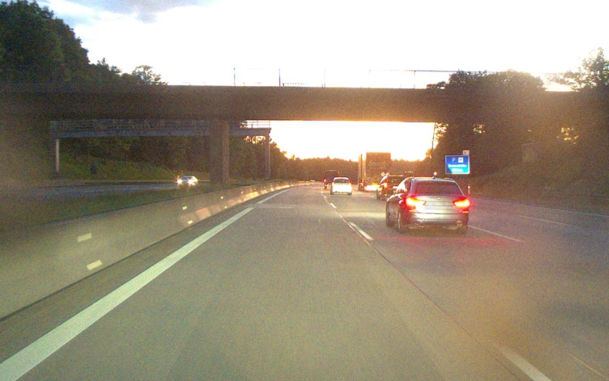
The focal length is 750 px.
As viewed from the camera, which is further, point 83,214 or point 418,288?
point 83,214

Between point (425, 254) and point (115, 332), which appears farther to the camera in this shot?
point (425, 254)

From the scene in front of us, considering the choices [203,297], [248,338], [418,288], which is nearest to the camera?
[248,338]

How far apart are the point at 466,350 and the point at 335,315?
1845mm

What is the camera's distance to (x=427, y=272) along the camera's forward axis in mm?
11596

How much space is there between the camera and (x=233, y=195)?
37503mm

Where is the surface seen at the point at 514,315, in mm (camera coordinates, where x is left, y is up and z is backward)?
(-2300, -1305, -8244)

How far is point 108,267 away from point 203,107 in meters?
34.0

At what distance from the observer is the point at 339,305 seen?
8654mm

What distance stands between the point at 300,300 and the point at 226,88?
117 ft

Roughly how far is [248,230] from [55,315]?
468 inches

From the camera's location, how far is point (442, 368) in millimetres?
5906

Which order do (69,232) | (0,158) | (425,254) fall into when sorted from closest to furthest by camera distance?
(69,232)
(425,254)
(0,158)

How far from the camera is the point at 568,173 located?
52471 millimetres

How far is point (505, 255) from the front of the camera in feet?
46.8

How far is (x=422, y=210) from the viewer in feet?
60.0

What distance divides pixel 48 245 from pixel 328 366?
202 inches

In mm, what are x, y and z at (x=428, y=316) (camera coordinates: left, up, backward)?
(-1323, -1284, -8050)

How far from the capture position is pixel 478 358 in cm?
619

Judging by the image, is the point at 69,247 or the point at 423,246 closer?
the point at 69,247

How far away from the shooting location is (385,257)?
13.8 metres

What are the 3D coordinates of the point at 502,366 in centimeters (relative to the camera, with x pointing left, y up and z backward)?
(-157, -132, -594)

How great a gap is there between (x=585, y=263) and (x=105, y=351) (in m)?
9.49
